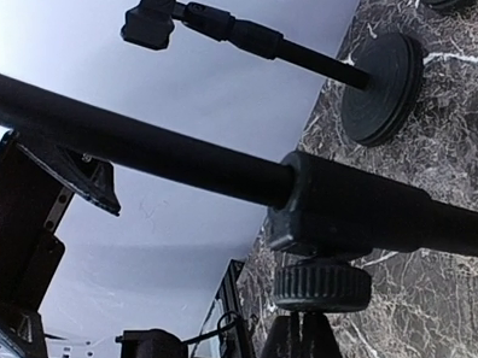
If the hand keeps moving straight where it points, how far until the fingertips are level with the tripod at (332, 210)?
1.3 centimetres.
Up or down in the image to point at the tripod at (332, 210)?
Up.
